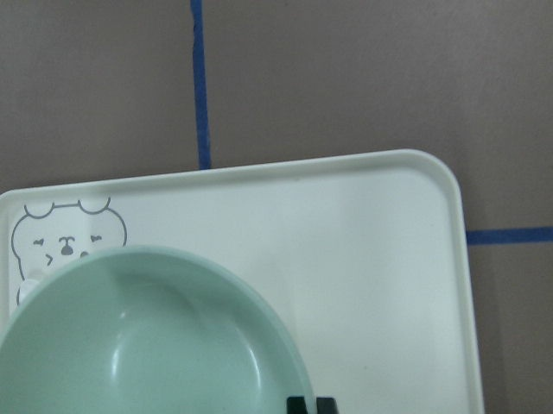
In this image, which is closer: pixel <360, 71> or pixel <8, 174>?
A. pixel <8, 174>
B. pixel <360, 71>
B
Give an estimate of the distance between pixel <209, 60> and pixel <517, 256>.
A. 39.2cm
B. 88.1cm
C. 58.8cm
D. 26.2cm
D
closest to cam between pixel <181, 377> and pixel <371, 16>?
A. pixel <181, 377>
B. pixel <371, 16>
A
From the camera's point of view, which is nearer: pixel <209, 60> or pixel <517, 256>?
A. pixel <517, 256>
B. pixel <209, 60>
A
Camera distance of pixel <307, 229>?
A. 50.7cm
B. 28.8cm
B
